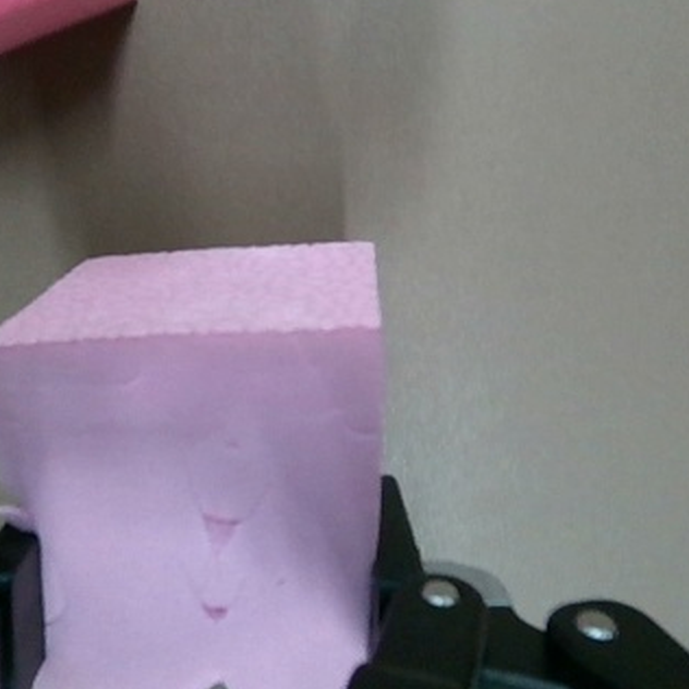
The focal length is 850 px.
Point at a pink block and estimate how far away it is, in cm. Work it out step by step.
Pixel: (184, 402)
Endpoints: (10, 495), (378, 476)
Span in pixels = sqrt((378 - 10)^2 + (495 - 476)^2) = 368 px
True span ≈ 5.6 cm
Distance = focal length * true span / span in pixels = 850 * 5.6 / 368 = 12.9 cm
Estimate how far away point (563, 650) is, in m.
0.107
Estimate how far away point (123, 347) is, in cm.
12.1
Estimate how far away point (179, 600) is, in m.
0.130
